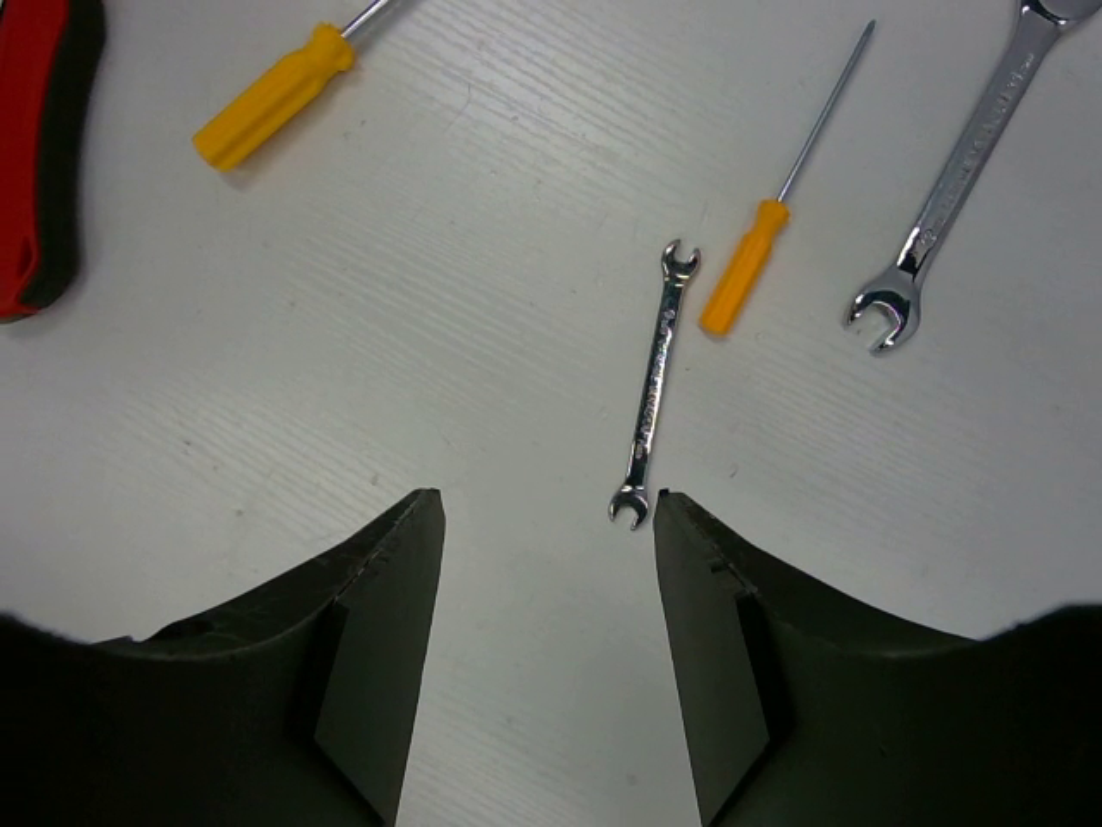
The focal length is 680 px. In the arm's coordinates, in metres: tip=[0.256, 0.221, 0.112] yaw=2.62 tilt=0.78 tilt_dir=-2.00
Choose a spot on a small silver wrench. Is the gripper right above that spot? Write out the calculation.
Small silver wrench: pixel (655, 383)
Going straight down, the gripper lands at: (576, 442)
Error right in the image: about 0.029 m
Error up in the image: about 0.022 m
Image right, in the arm's axes = (cos(yaw), sin(yaw)) = (cos(2.62), sin(2.62)) = (-0.867, 0.498)
Image up, in the arm's axes = (-sin(yaw), cos(yaw)) = (-0.498, -0.867)
Move = error right * image right + error up * image up = 0.029 * (-0.867, 0.498) + 0.022 * (-0.498, -0.867) = (-0.036, -0.005) m
Target = tip + move = (0.256, 0.221) + (-0.036, -0.005) = (0.220, 0.216) m
Distance to move = sqrt((-0.036)^2 + (-0.005)^2) = 0.036 m
Lined up (within 0.02 m)? 0.036 >= 0.02, so no
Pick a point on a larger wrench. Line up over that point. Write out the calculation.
Larger wrench: pixel (953, 173)
Going straight down, the gripper lands at: (576, 442)
Error right in the image: about 0.131 m
Error up in the image: about 0.096 m
Image right, in the arm's axes = (cos(yaw), sin(yaw)) = (cos(2.62), sin(2.62)) = (-0.867, 0.498)
Image up, in the arm's axes = (-sin(yaw), cos(yaw)) = (-0.498, -0.867)
Move = error right * image right + error up * image up = 0.131 * (-0.867, 0.498) + 0.096 * (-0.498, -0.867) = (-0.161, -0.018) m
Target = tip + move = (0.256, 0.221) + (-0.161, -0.018) = (0.095, 0.203) m
Distance to move = sqrt((-0.161)^2 + (-0.018)^2) = 0.162 m
Lined up before moving (within 0.02 m)? 0.162 >= 0.02, so no
